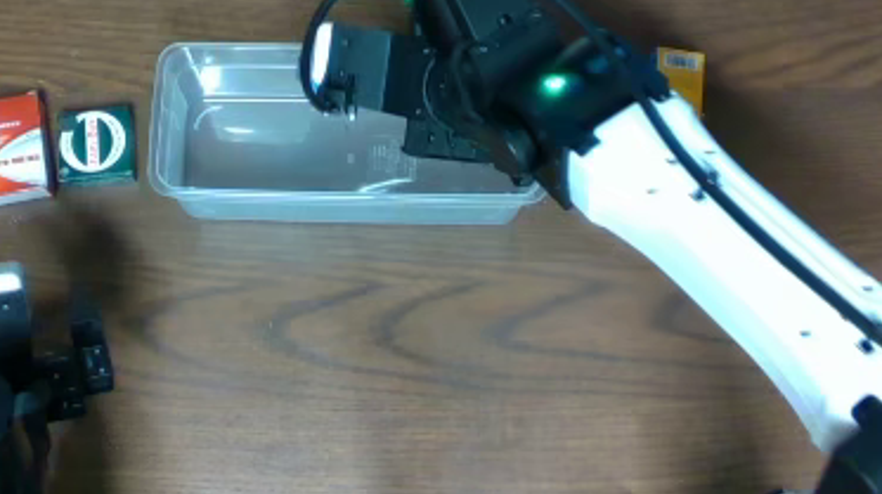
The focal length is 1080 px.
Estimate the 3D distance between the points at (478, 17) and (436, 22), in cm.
3.3
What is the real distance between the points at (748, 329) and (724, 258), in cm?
3.5
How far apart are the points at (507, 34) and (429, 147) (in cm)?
14.7
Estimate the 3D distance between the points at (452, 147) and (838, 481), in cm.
34.8
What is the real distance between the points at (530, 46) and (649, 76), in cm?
7.9
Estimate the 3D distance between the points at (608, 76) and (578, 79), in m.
0.015
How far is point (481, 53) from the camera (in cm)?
59.3
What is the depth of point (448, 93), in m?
0.675
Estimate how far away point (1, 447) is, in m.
0.599
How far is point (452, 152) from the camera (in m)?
0.730
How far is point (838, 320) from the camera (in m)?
0.448
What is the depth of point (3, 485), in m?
0.615
